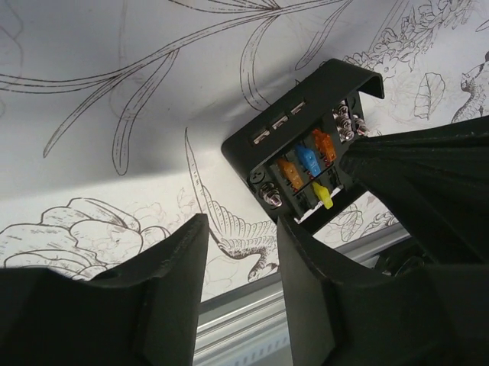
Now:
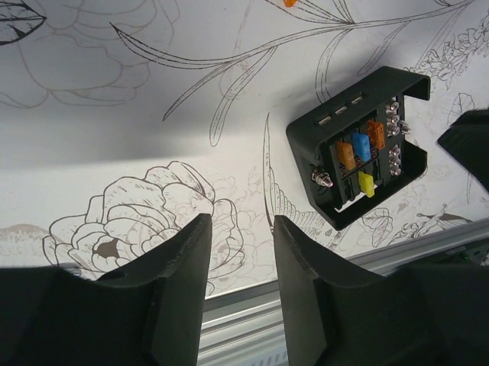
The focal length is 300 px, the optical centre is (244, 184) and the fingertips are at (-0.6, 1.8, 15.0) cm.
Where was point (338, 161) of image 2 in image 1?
[285, 178]
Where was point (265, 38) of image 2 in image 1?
[159, 41]
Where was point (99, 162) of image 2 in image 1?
out of view
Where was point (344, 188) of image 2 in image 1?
[299, 202]
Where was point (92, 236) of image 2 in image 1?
out of view
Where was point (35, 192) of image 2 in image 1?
out of view
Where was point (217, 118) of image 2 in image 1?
[118, 144]
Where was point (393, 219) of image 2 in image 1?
[362, 212]
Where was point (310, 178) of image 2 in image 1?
[258, 195]
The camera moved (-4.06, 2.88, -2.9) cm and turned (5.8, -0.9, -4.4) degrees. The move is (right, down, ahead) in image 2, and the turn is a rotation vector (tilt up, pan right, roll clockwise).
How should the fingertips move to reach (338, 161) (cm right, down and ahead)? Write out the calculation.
Match in image 1: (285, 178)
Lens distortion: small
With the camera's turn undone = (285, 178) rotated by (-5.8, 0.9, 4.4) degrees = (289, 212)
Parallax in y = 212 − 161 = 51 px
Pixels from centre = 212 − 184 = 28 px
Depth = (focal length × move down − pixels from centre × move ahead) ÷ parallax = (300 × 2.88 − 28 × (-2.9)) ÷ 51 = (864 − (-81.2)) ÷ 51 = 945.2 ÷ 51 = 18.5 cm
Right of the camera = (x − centre x) × depth ÷ focal length = (338 − 244) × 18.5 ÷ 300 = 5.8 cm
Down from the camera = (y − centre y) × depth ÷ focal length = (161 − 184) × 18.5 ÷ 300 = -1.4 cm
From the fingertips = (right, down, depth) − fingertips = (5.8, -1.4, 18.5) − (-0.6, 1.8, 15.0) = (6.4, -3.2, 3.5) cm
Would the fingertips close on that exact spot? no
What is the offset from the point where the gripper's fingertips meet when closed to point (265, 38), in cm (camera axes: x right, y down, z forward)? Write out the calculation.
Match in image 1: (159, 41)
Lens distortion: small
With the camera's turn undone = (159, 41) rotated by (-5.8, 0.9, 4.4) degrees = (177, 72)
Parallax in x = 177 − 265 = -88 px
Pixels from centre = 177 − 244 = -67 px
Depth = (focal length × move right − pixels from centre × move ahead) ÷ parallax = (300 × (-4.06) − (-67) × (-2.9)) ÷ (-88) = (-1218 − 194.3) ÷ (-88) = -1412.3 ÷ (-88) = 16.0 cm
Right of the camera = (x − centre x) × depth ÷ focal length = (265 − 244) × 16.0 ÷ 300 = 1.1 cm
Down from the camera = (y − centre y) × depth ÷ focal length = (38 − 184) × 16.0 ÷ 300 = -7.8 cm
From the fingertips = (right, down, depth) − fingertips = (1.1, -7.8, 16.0) − (-0.6, 1.8, 15.0) = (1.7, -9.6, 1.0) cm
Would the fingertips close on that exact spot? no
